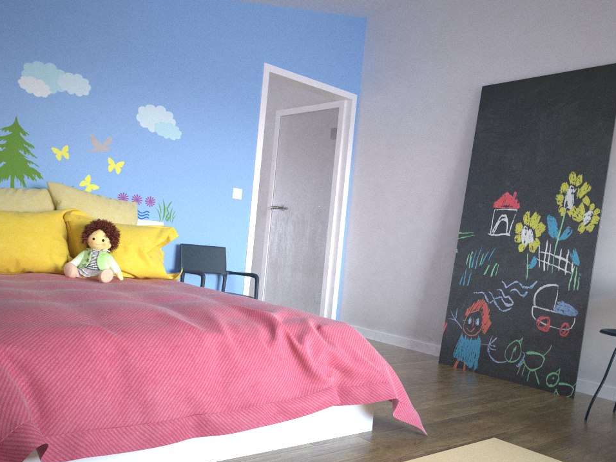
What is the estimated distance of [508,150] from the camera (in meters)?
3.94

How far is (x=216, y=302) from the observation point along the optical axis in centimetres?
229

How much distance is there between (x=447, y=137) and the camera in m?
4.43

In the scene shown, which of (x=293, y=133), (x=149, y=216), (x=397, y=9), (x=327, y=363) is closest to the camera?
(x=327, y=363)

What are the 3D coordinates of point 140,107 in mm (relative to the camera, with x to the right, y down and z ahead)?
(-1124, -825, 3869)

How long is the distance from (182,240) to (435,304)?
6.44 feet

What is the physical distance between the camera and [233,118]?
4348 millimetres

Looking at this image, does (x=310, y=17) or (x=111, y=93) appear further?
(x=310, y=17)

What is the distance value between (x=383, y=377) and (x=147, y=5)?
302 cm

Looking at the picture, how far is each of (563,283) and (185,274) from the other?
2529 millimetres

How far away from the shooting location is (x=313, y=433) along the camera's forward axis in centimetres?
212

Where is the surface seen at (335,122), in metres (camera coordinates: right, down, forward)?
(0.25, -0.99, 5.25)

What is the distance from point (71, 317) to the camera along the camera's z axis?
1733 millimetres

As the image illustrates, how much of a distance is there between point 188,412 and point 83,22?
285 centimetres

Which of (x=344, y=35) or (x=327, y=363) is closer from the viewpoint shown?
(x=327, y=363)

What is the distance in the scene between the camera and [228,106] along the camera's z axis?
4314mm

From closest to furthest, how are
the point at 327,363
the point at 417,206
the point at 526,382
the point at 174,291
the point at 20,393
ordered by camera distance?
the point at 20,393 < the point at 327,363 < the point at 174,291 < the point at 526,382 < the point at 417,206

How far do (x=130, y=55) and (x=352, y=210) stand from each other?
2273 mm

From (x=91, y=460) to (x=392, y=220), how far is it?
3534mm

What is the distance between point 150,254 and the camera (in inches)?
126

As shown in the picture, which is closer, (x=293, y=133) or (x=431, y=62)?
(x=431, y=62)

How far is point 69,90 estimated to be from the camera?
356 cm

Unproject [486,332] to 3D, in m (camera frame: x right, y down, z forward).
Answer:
(1.19, 0.68, 3.79)
